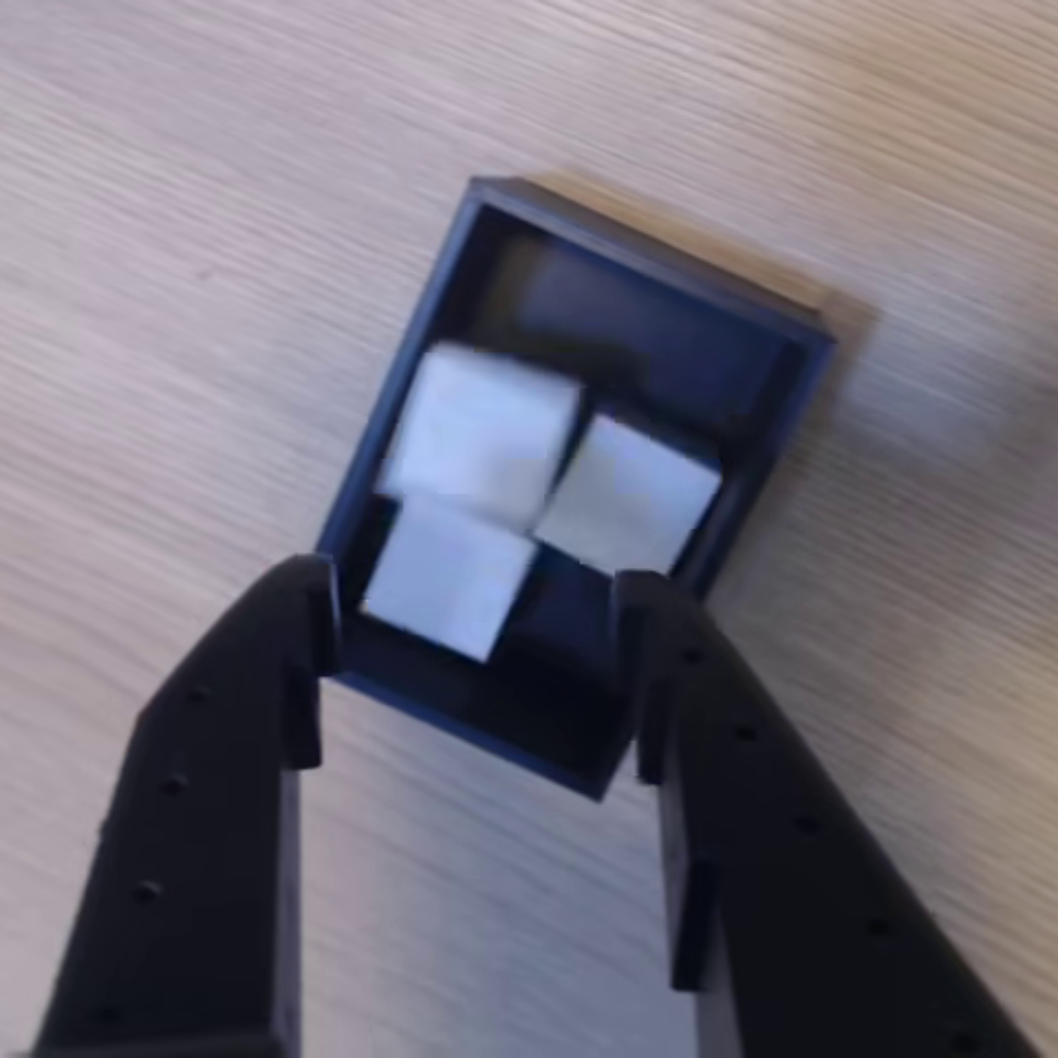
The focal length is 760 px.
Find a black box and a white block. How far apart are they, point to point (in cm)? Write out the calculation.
Black box: pixel (682, 351), depth ≈ 12.9 cm
White block: pixel (629, 505), depth ≈ 12.0 cm
Offset in the image plane ≈ 2.8 cm
Depth offset = 12.9 - 12.0 = 0.9 cm
Distance = √(offset in the image plane² + depth offset²) = √(2.8² + 0.9²) = 2.9 cm
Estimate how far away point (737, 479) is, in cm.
11.9
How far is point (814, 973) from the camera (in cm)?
6.3
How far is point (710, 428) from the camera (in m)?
0.130
